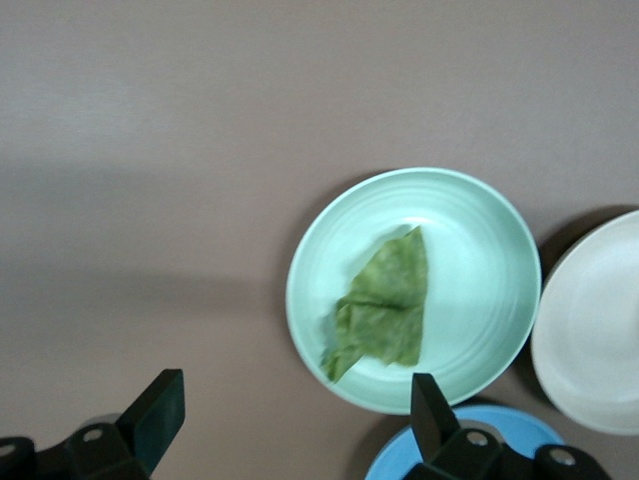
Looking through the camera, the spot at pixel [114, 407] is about 32.9 cm away.
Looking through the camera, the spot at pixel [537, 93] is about 29.7 cm away.
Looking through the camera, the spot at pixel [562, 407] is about 32.7 cm away.
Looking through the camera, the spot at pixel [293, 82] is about 28.6 cm away.
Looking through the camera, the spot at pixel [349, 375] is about 31.7 cm away.
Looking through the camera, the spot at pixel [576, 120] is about 30.3 cm away.
